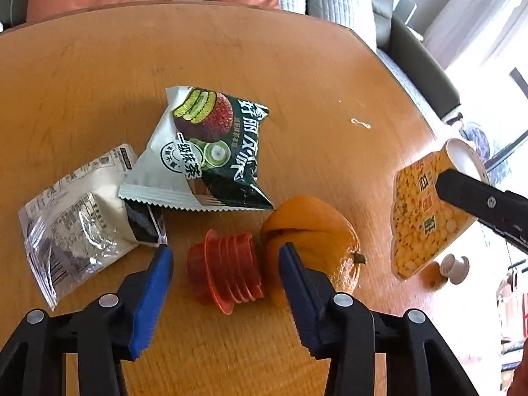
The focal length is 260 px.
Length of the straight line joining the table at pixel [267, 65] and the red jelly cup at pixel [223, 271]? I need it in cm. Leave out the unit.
23.2
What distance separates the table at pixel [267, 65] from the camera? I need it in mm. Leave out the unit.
258
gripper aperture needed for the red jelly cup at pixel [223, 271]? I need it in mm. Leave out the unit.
35
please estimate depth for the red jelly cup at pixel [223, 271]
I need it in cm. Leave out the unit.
11.7
